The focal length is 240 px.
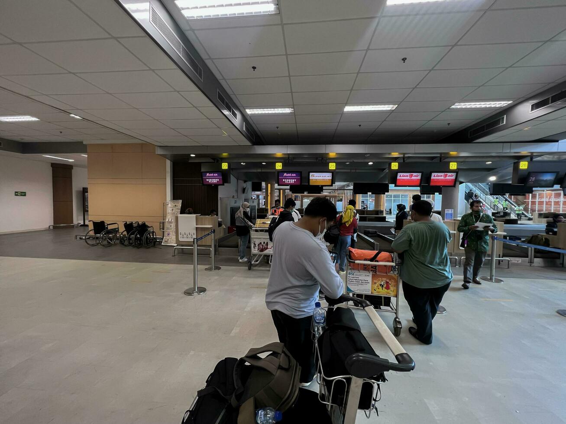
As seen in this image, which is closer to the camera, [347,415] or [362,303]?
[347,415]

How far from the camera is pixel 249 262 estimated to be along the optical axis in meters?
5.88

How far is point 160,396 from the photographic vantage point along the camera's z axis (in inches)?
79.8

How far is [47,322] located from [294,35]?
16.9ft

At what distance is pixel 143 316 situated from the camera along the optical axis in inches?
135

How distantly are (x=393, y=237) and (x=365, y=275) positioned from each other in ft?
22.0

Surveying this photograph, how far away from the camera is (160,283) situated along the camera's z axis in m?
4.80

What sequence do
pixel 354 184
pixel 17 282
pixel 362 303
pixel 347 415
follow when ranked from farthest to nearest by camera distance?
pixel 354 184 → pixel 17 282 → pixel 362 303 → pixel 347 415

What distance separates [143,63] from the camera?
3.33 meters

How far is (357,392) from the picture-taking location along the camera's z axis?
42.4 inches

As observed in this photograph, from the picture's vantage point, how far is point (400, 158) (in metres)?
9.33

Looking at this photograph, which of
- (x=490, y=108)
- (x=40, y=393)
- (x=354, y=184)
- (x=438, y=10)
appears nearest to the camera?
(x=40, y=393)

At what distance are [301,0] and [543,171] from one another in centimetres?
1020

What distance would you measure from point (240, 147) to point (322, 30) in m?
5.74

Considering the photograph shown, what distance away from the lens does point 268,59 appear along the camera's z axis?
3689 millimetres

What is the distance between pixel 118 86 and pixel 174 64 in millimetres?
1506

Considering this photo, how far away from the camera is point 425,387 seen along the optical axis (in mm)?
2166

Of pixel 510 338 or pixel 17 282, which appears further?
pixel 17 282

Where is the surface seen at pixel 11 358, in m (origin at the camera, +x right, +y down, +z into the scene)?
(-2.91, 1.57, 2.53)

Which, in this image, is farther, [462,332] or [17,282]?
[17,282]

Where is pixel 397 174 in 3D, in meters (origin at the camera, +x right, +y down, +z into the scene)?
(4.19, -1.39, 8.60)

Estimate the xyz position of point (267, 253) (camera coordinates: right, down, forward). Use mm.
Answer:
(-368, 1004, 5711)

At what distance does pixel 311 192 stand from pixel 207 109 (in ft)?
21.6
